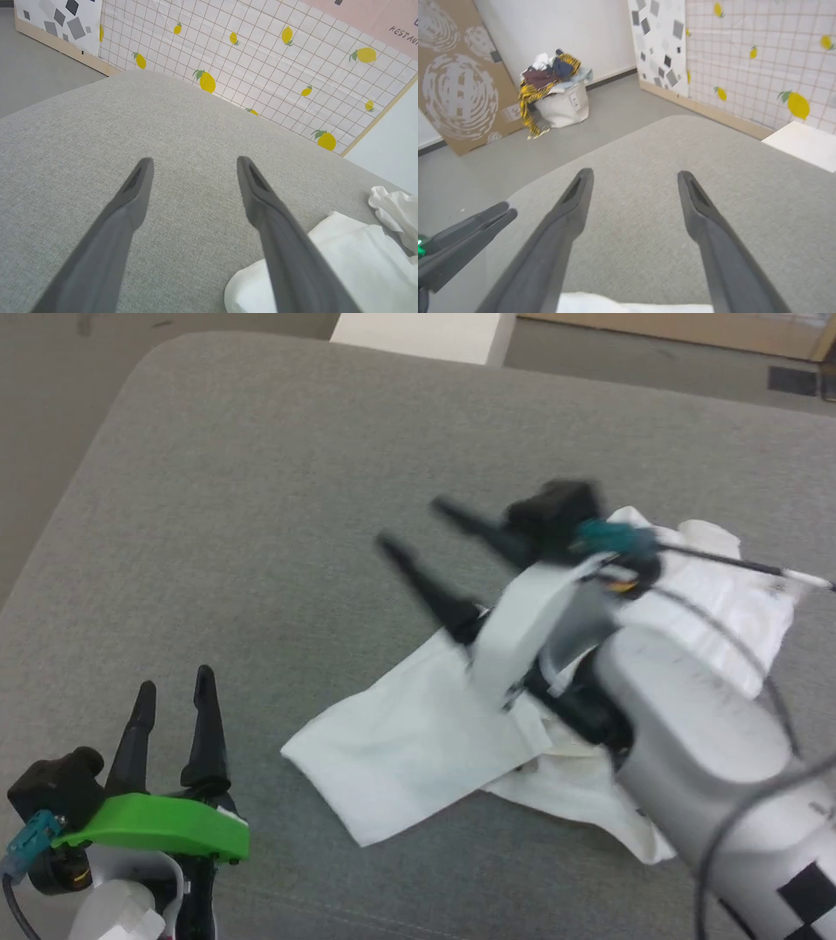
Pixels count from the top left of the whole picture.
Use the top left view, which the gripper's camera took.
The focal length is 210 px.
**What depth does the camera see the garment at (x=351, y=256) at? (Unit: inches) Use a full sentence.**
Measured from the camera, the garment at (x=351, y=256) is 8.1 inches away.

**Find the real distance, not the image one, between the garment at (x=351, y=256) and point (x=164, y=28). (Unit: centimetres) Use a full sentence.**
The straight-line distance between the garment at (x=351, y=256) and point (x=164, y=28) is 97.4 centimetres.

